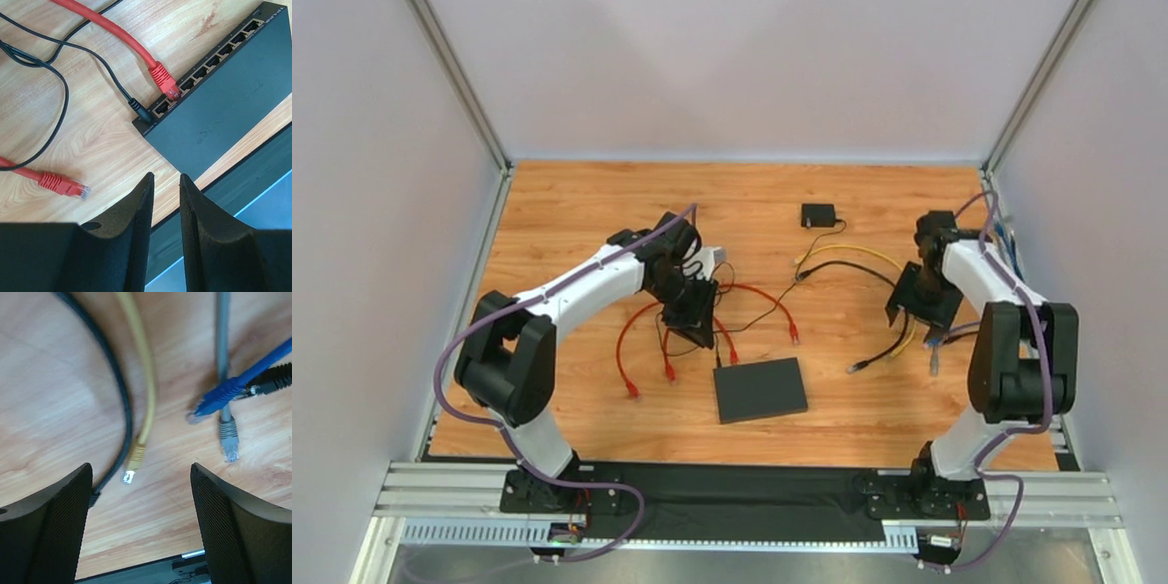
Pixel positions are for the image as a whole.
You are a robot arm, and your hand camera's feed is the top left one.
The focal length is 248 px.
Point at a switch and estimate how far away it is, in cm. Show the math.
Location: (231, 93)
Endpoints: (161, 153), (290, 34)
Size in pixels = sqrt((290 - 161)^2 + (153 - 34)^2) = 176 px
True size ≈ 15.7 cm
Depth = focal length * true size / size in pixels = 248 * 15.7 / 176 = 22.1 cm
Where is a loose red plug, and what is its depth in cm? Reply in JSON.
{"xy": [59, 183], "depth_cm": 20.1}
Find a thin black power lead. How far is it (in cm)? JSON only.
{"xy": [139, 111], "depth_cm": 19.3}
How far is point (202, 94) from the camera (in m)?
0.206
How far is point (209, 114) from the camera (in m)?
0.224
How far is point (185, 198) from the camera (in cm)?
10.8
